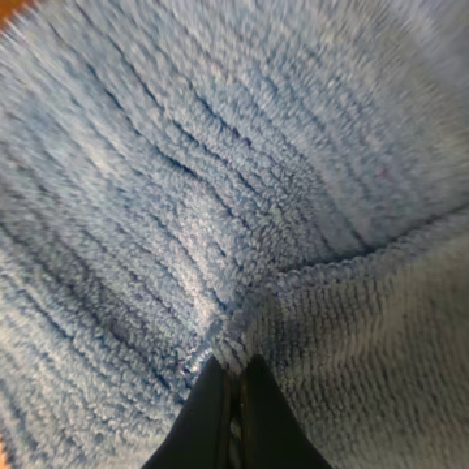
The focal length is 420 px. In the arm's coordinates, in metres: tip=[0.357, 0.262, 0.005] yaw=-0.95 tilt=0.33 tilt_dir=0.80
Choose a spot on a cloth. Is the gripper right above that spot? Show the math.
Cloth: at (321, 184)
Where the gripper would land: (232, 360)
Gap right in the picture ≈ 0.022 m
Gap up in the picture ≈ 0.046 m
Picture right, in the arm's axes = (cos(yaw), sin(yaw)) = (cos(-0.95), sin(-0.95)) = (0.582, -0.813)
Picture up, in the arm's axes = (-sin(yaw), cos(yaw)) = (0.813, 0.582)
Move = gap right × picture right + gap up × picture up = 0.022 × (0.582, -0.813) + 0.046 × (0.813, 0.582) = (0.050, 0.009) m
Goal = tip + move = (0.357, 0.262) + (0.050, 0.009) = (0.407, 0.271) m
Distance to move = √(0.050² + 0.009²) = 0.051 m
Lined up (within 0.02 m)? 0.051 ≥ 0.02, so no
